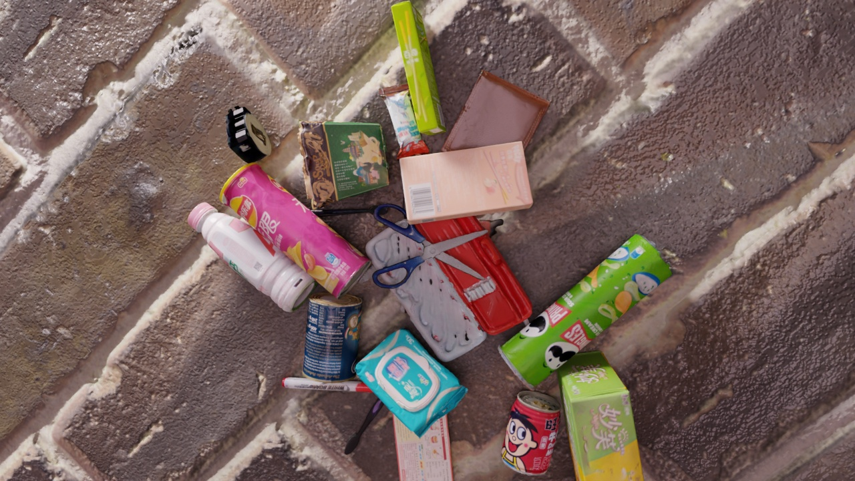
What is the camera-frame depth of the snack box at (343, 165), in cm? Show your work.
Opposite edges: (302, 169), (388, 169)
True size across the line of sight ≈ 11.2 cm
Apparent size = 388 − 302 = 86 px
Focal length ≈ 610 px
Distance from the camera = focal length × true size / apparent size = 610 × 11.2 / 86 = 79.4 cm
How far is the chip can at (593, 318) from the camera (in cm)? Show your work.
Opposite edges: (511, 371), (658, 250)
True size across the line of sight ≈ 24.4 cm
Apparent size = √((658 − 511)² + (371 − 250)²) = 190 px
Distance from the camera = focal length × true size / apparent size = 610 × 24.4 / 190 = 78.3 cm
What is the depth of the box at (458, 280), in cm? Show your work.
Opposite edges: (386, 229), (457, 358)
True size across the line of sight ≈ 19.7 cm
Apparent size = √((457 − 386)² + (358 − 229)²) = 147 px
Distance from the camera = focal length × true size / apparent size = 610 × 19.7 / 147 = 81.7 cm
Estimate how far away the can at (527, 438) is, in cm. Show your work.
Opposite edges: (540, 392), (521, 473)
True size across the line of sight ≈ 11.4 cm
Apparent size = √((540 − 521)² + (473 − 392)²) = 83 px
Distance from the camera = focal length × true size / apparent size = 610 × 11.4 / 83 = 83.8 cm
